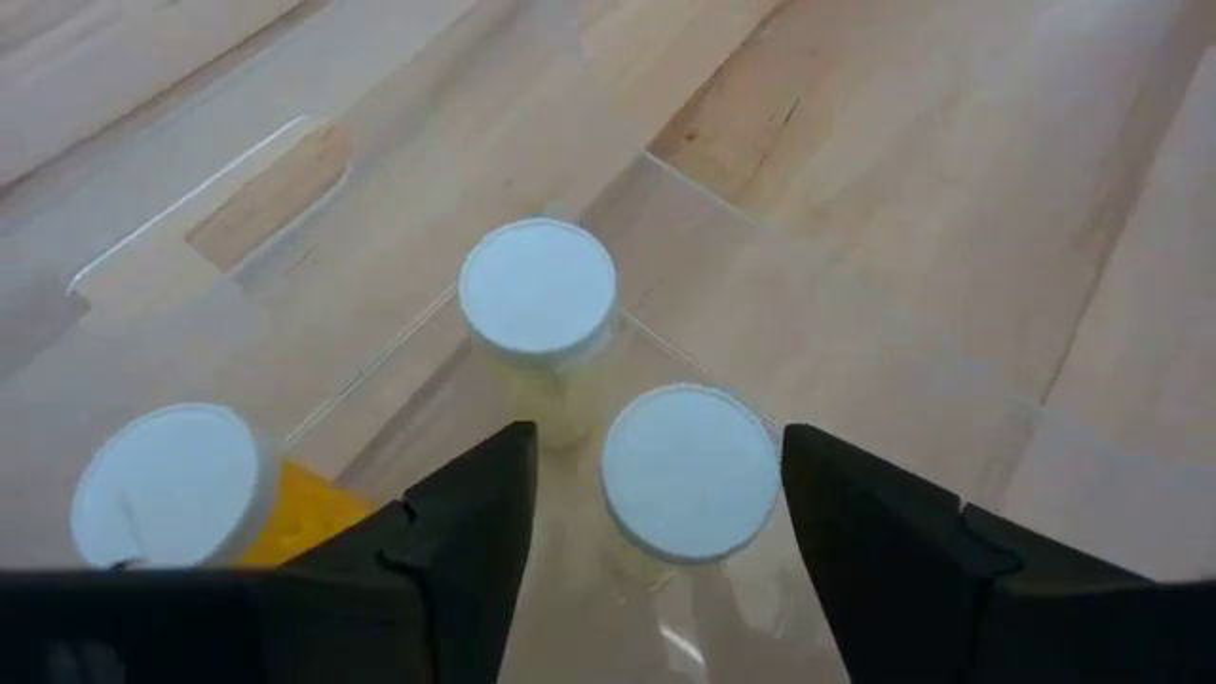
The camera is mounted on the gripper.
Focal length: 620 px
1. What's the distance from my viewpoint to the pale translucent medicine bottle near 538,274 in centimetres? Format: JSON
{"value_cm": 10.4}
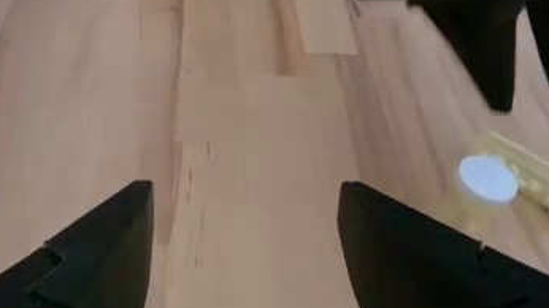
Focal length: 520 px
2. What's the distance from my viewpoint to the white cap near 484,178 in centimetres? Format: JSON
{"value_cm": 23.4}
